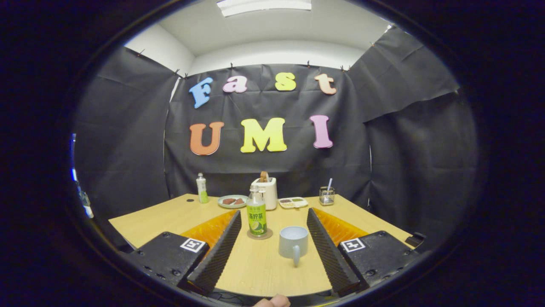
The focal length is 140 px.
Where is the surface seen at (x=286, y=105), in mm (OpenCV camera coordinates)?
(81, -471, 1042)

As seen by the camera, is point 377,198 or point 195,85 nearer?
point 377,198

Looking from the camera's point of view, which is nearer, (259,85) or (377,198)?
(377,198)

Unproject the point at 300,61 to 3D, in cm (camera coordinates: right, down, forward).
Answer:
(25.4, -113.5, 107.2)

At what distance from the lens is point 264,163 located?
3.273 ft

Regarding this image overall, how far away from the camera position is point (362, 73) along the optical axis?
0.810 m

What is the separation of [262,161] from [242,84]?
32.29 inches

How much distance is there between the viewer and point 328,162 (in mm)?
991

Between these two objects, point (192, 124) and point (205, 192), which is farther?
point (192, 124)

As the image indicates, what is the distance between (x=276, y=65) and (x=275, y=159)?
1061 mm

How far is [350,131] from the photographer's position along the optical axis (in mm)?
993

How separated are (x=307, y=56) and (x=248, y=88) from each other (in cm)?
81.2

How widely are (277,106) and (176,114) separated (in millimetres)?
963

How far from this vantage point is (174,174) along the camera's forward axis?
0.964 m

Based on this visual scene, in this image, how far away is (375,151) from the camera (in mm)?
884

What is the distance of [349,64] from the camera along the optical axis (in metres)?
1.048

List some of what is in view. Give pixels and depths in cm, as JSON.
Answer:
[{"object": "table", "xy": [170, 215], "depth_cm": 46.9}, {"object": "bottle", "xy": [256, 214], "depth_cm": 40.2}]

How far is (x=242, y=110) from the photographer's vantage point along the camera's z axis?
103.8 cm
